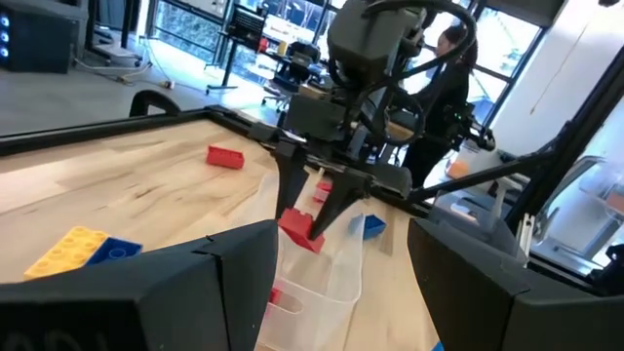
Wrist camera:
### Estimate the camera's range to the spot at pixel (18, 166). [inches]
14.6 in or so.

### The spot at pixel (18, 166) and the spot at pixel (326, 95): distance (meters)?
My estimate is 0.377 m.

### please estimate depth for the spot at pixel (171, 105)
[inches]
25.6 in.

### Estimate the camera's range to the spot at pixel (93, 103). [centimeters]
About 259.9 cm from the camera.

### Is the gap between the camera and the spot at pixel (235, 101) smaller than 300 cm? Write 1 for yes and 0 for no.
0

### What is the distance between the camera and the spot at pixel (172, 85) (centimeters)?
369.2 cm, roughly.

